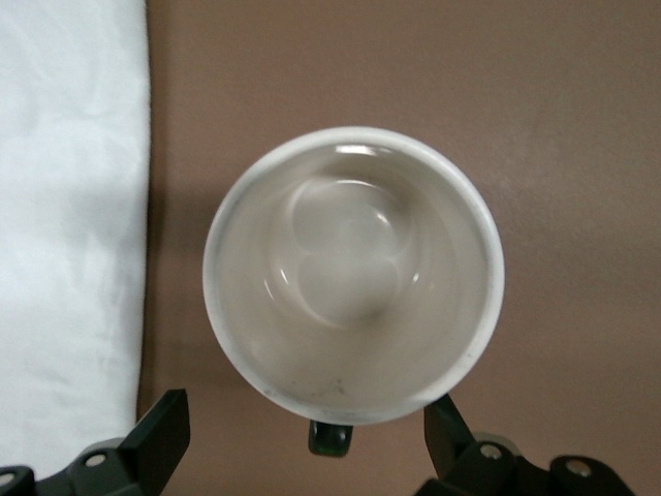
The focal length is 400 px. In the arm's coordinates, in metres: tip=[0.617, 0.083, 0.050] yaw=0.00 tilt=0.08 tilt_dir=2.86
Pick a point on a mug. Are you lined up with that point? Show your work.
Mug: at (354, 268)
Where the gripper would land: (319, 351)
Gap right in the picture ≈ 0.019 m
Gap up in the picture ≈ 0.047 m
Picture right, in the arm's axes = (cos(yaw), sin(yaw)) = (cos(0.00), sin(0.00)) = (1.000, 0.000)
Picture up, in the arm's axes = (-sin(yaw), cos(yaw)) = (0.000, 1.000)
Move = gap right × picture right + gap up × picture up = 0.019 × (1.000, 0.000) + 0.047 × (0.000, 1.000) = (0.019, 0.047) m
New position = tip + move = (0.617, 0.083) + (0.019, 0.047) = (0.636, 0.130) m
Length of the move = √(0.019² + 0.047²) = 0.051 m
Lined up (within 0.02 m)? 0.051 ≥ 0.02, so no
